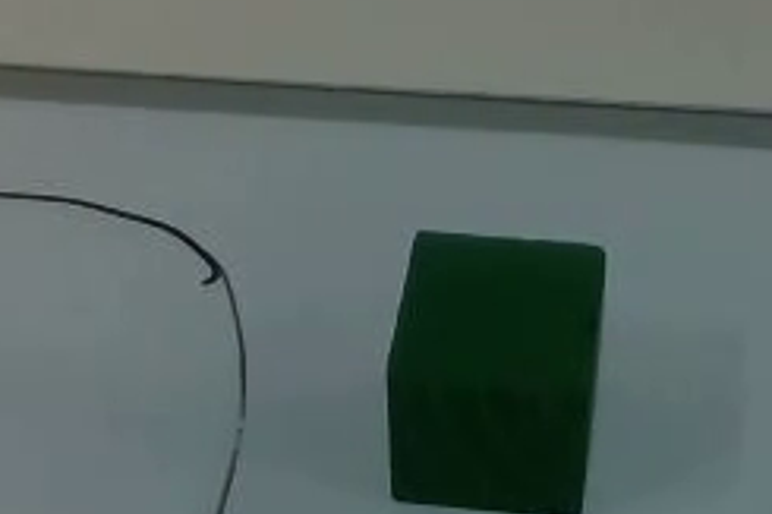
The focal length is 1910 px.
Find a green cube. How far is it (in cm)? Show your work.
Position in the image: (493, 376)
Opposite edges: (479, 507), (506, 238)
Size in pixels = sqrt((506 - 479)^2 + (507 - 238)^2) = 270 px
Real size: about 6.8 cm
Depth = focal length * real size / size in pixels = 1910 * 6.8 / 270 = 48.1 cm
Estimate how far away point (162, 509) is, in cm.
48.9
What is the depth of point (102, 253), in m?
0.553
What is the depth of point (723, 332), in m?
0.529
